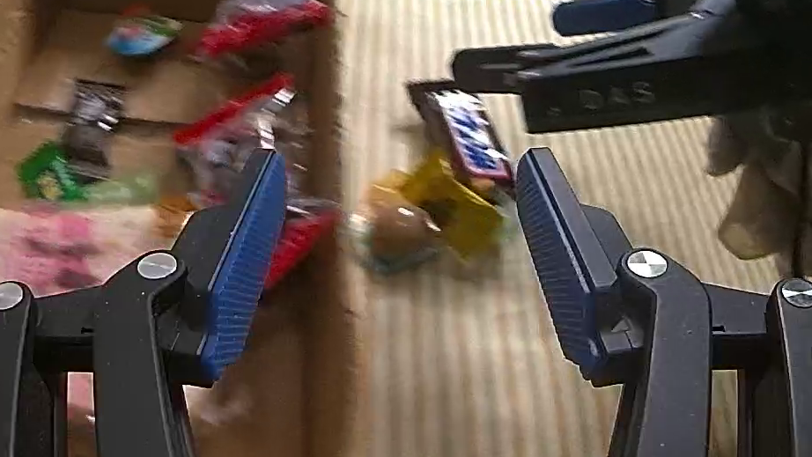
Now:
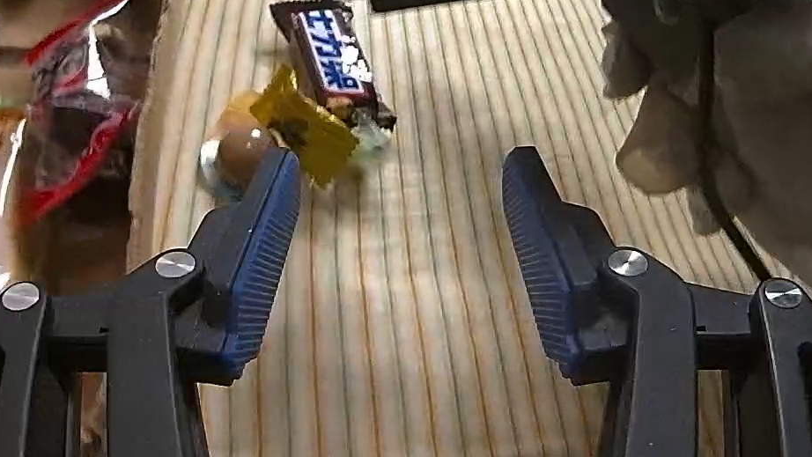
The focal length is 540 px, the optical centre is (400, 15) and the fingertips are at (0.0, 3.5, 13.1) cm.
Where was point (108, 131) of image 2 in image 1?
[304, 231]
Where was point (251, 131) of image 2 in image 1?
[399, 209]
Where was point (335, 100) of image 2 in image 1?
[479, 182]
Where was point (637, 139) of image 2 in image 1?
[736, 214]
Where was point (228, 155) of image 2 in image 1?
[383, 234]
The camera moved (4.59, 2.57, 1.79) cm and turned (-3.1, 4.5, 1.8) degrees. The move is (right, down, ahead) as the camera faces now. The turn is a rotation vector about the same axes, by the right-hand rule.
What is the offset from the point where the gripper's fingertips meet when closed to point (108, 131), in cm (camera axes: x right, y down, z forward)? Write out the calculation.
In image 1: (304, 231)
Lens distortion: too large to triangulate
Depth by eye ≈ 14.3 cm
Right of the camera ≈ -8.8 cm
Down from the camera ≈ 3.5 cm
From the fingertips = (right, down, depth) - fingertips = (-8.8, 3.5, 14.3) - (0.0, 3.5, 13.1) = (-8.8, 0.0, 1.2) cm
Between the fingers? no
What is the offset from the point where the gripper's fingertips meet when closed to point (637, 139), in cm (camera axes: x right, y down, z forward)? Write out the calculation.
In image 1: (736, 214)
Lens distortion: too large to triangulate
Depth by eye ≈ 17.3 cm
Right of the camera ≈ 8.3 cm
Down from the camera ≈ 4.3 cm
From the fingertips = (right, down, depth) - fingertips = (8.3, 4.3, 17.3) - (0.0, 3.5, 13.1) = (8.3, 0.8, 4.2) cm
Between the fingers? no
